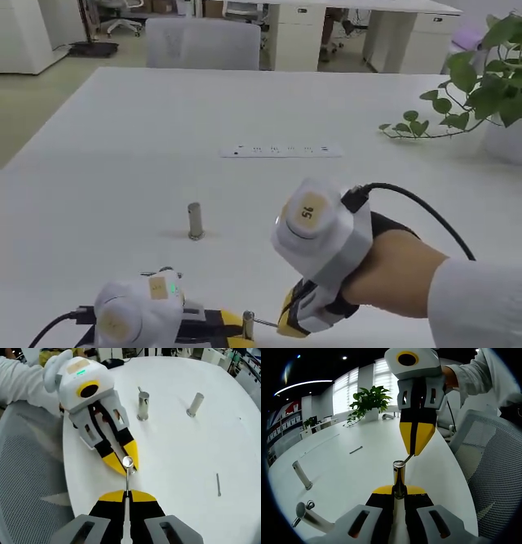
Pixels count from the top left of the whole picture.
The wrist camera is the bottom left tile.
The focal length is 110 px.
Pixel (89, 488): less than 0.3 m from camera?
Yes.
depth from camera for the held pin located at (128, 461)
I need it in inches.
Roughly 4.9 in.
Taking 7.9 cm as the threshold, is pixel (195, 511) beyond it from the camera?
Yes.
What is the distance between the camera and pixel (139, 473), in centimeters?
Roughly 18.0 cm.
